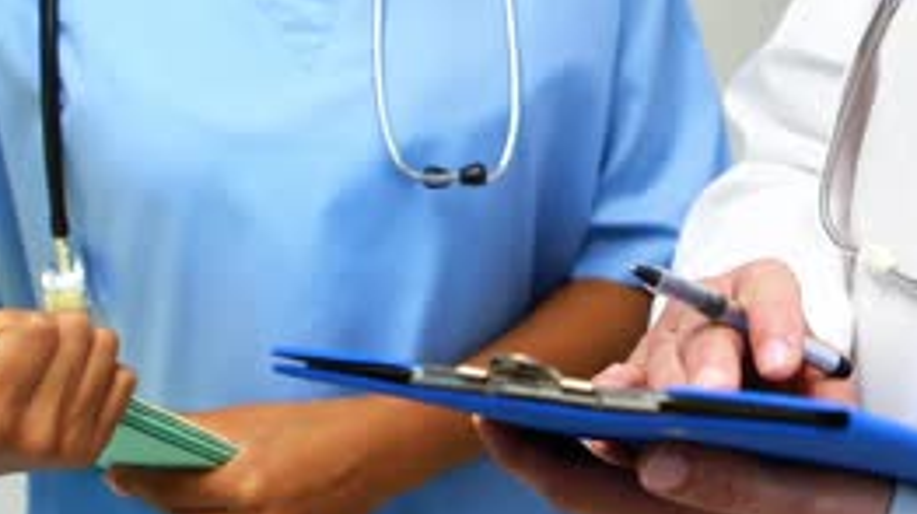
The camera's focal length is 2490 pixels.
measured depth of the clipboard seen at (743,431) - 30 inches
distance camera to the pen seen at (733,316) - 37 inches
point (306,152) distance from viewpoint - 42 inches
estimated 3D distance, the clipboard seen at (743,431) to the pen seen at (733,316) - 7 inches
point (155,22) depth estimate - 42 inches
